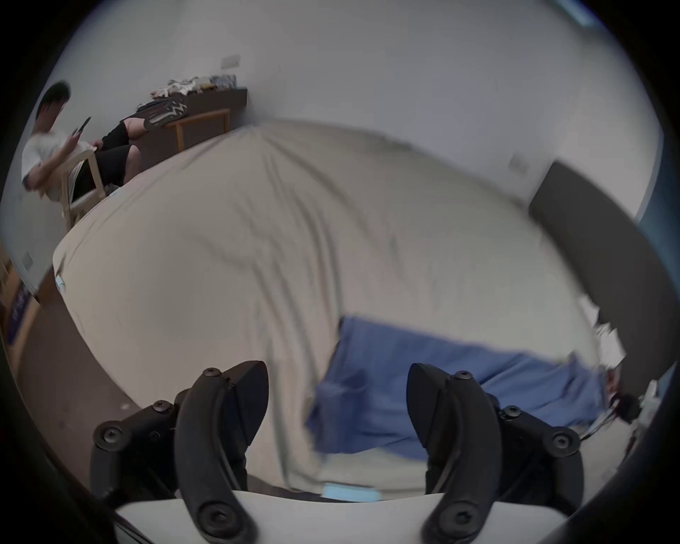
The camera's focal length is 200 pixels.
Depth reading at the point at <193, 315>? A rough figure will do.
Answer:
21 centimetres
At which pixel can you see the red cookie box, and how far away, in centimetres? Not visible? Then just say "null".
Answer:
null
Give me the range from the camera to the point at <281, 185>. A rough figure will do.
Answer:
49 centimetres
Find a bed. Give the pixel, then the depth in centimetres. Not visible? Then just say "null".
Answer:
<228, 257>, 29 centimetres
